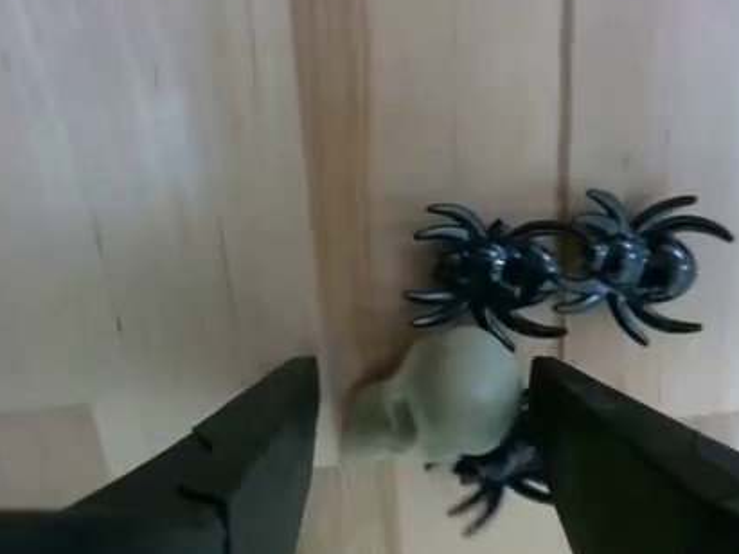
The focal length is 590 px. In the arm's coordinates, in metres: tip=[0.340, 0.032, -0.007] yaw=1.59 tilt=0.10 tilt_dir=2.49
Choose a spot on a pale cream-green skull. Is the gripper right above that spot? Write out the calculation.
Pale cream-green skull: at (450, 403)
Where the gripper would land: (438, 391)
Error right in the image ≈ 0.000 m
Error up in the image ≈ 0.003 m
Image right, in the arm's axes = (cos(yaw), sin(yaw)) = (cos(1.59), sin(1.59)) = (-0.019, 1.000)
Image up, in the arm's axes = (-sin(yaw), cos(yaw)) = (-1.000, -0.019)
Move = error right × image right + error up × image up = 0.000 × (-0.019, 1.000) + 0.003 × (-1.000, -0.019) = (-0.003, 0.000) m
Goal = tip + move = (0.340, 0.032) + (-0.003, 0.000) = (0.337, 0.032) m
Length of the move = √((-0.003)² + 0.000²) = 0.003 m
Lined up (within 0.02 m)? 0.003 < 0.02, so yes
